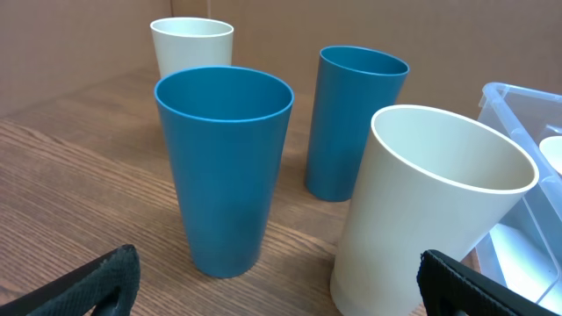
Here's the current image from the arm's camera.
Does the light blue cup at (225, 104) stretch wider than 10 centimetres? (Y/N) N.
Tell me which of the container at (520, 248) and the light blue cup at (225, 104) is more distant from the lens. Probably the container.
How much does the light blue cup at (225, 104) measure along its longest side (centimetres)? I make the light blue cup at (225, 104) about 16.5 centimetres.
